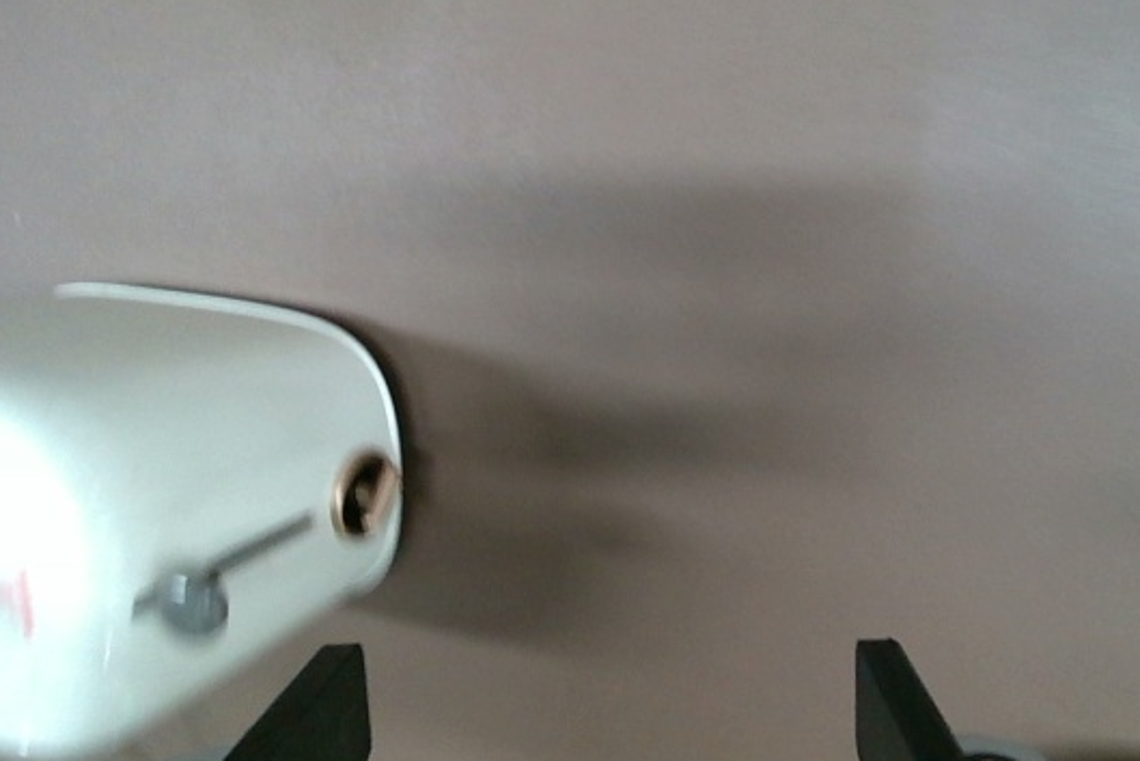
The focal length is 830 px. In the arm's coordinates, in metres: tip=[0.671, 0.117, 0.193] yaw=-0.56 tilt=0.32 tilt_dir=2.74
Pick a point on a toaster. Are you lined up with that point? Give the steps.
Toaster: at (169, 483)
Where the gripper would land: (797, 399)
Error right in the picture ≈ -0.187 m
Error up in the picture ≈ -0.009 m
Picture right, in the arm's axes = (cos(yaw), sin(yaw)) = (cos(-0.56), sin(-0.56)) = (0.847, -0.531)
Picture up, in the arm's axes = (-sin(yaw), cos(yaw)) = (0.531, 0.847)
Move = error right × picture right + error up × picture up = -0.187 × (0.847, -0.531) + (-0.009) × (0.531, 0.847) = (-0.163, 0.092) m
New position = tip + move = (0.671, 0.117) + (-0.163, 0.092) = (0.508, 0.209) m
Distance to move = √((-0.163)² + 0.092²) = 0.187 m
Lined up (within 0.02 m)? 0.187 ≥ 0.02, so no
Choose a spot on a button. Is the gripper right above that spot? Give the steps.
Button: at (184, 598)
Where the gripper would land: (797, 399)
Error right in the picture ≈ -0.179 m
Error up in the picture ≈ -0.045 m
Picture right, in the arm's axes = (cos(yaw), sin(yaw)) = (cos(-0.56), sin(-0.56)) = (0.847, -0.531)
Picture up, in the arm's axes = (-sin(yaw), cos(yaw)) = (0.531, 0.847)
Move = error right × picture right + error up × picture up = -0.179 × (0.847, -0.531) + (-0.045) × (0.531, 0.847) = (-0.176, 0.057) m
New position = tip + move = (0.671, 0.117) + (-0.176, 0.057) = (0.495, 0.174) m
Distance to move = √((-0.176)² + 0.057²) = 0.185 m
Lined up (within 0.02 m)? 0.185 ≥ 0.02, so no
